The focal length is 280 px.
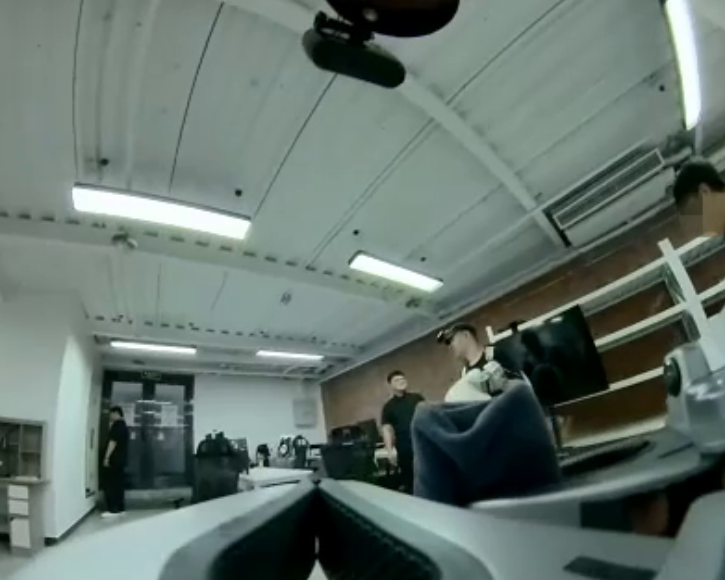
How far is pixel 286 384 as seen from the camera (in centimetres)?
553.0

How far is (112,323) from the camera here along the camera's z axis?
3.218 m

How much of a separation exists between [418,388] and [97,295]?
17.175 feet

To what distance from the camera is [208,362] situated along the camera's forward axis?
15.304ft

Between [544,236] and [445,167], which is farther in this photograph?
[544,236]

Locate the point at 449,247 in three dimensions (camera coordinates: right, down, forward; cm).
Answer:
(105.1, -52.5, 342.8)

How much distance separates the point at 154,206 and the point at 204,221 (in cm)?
35.5

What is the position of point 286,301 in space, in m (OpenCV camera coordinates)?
(-1.064, 0.141, 3.838)

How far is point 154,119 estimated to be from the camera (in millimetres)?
1429

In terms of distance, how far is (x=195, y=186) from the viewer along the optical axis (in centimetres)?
196.9

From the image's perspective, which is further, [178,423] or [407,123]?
[178,423]

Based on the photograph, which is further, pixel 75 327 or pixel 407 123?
pixel 75 327

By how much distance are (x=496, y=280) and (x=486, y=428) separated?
4719 millimetres

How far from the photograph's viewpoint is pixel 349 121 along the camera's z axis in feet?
6.154

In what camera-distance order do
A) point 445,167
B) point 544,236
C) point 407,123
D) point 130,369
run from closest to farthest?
point 407,123
point 445,167
point 544,236
point 130,369

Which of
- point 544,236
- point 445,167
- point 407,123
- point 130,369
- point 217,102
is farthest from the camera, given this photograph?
point 130,369

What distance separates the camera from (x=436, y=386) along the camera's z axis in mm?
4562

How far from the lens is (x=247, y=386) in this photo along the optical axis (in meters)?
5.073

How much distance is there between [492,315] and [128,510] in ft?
22.292

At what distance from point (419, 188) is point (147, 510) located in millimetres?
6173

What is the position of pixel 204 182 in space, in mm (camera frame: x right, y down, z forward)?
(-1196, -897, 1964)

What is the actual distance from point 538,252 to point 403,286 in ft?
6.313

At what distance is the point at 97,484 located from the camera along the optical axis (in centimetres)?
278.7
